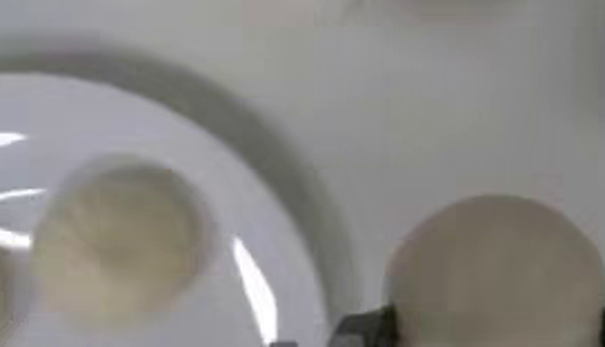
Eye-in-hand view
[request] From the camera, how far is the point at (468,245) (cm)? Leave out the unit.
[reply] 22.6
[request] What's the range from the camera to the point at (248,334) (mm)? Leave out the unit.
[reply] 473
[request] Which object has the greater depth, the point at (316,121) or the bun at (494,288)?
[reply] point at (316,121)
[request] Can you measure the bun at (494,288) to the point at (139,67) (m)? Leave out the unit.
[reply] 0.304
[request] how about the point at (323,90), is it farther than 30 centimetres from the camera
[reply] Yes.
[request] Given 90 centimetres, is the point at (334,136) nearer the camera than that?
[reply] Yes.
